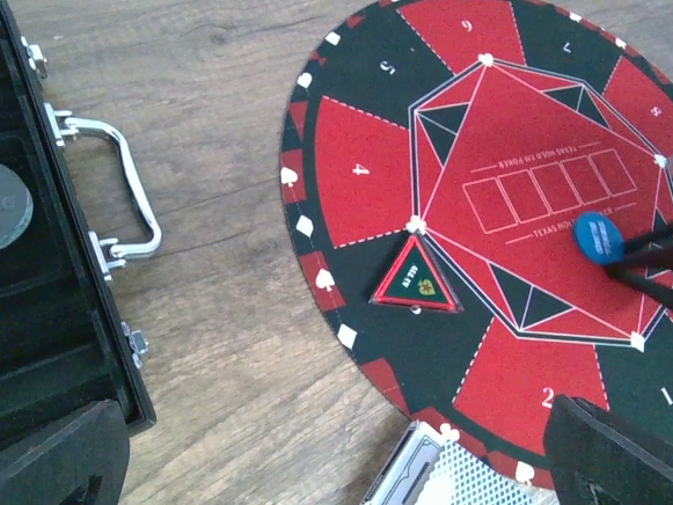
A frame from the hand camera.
Query: Which of the white card box at x=404, y=489 and the triangular marker at x=417, y=278 is the camera farther from?
Result: The triangular marker
Query: Estimate depth: the spot at pixel x=202, y=219.
Result: 0.315 m
Query: What depth does the camera see the spot at pixel x=73, y=465 at?
Result: 0.075 m
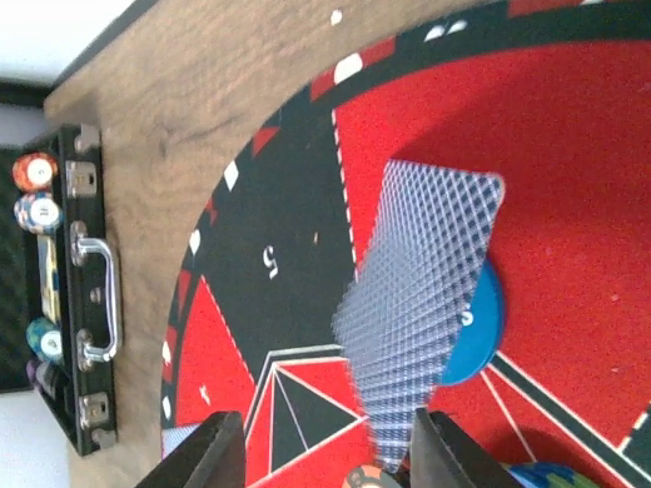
Query: Which of the flat blue disc button at x=481, y=338 and the round red-and-black felt mat at x=624, y=188 is the camera farther from?
Result: The flat blue disc button
Query: Estimate depth: the spot at pixel x=582, y=209.
Result: 0.119 m
Query: What depth does the camera see the spot at pixel x=590, y=1 at?
Result: 0.116 m
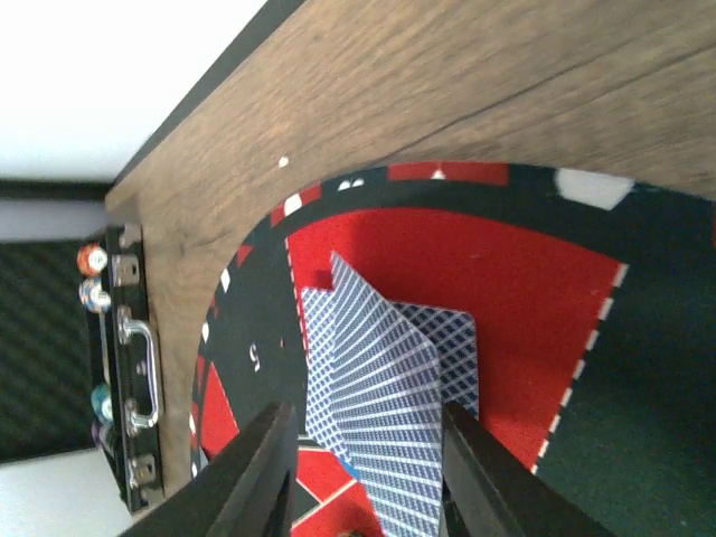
Query: Which of the bowed card at x=386, y=403 and the spot at pixel x=262, y=112 is the camera farther from?
Result: The spot at pixel x=262, y=112
Query: Estimate depth: the spot at pixel x=382, y=267.
Result: 0.146 m
Query: What depth does the camera see the spot at pixel x=445, y=349 at?
Result: 0.122 m
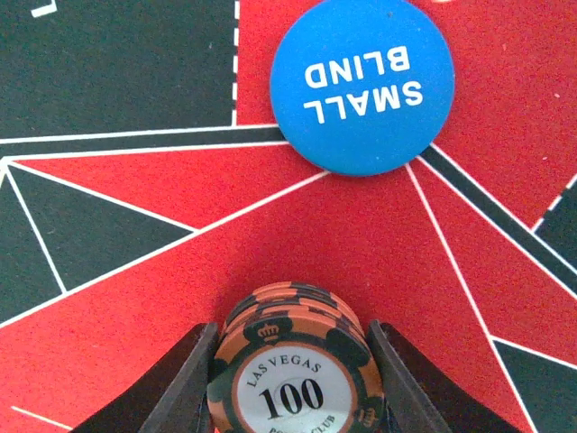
Query: Estimate depth: the blue button at x=362, y=86.
Result: 0.093 m
Query: What depth does the camera see the mat at x=109, y=54 at?
Result: 0.099 m
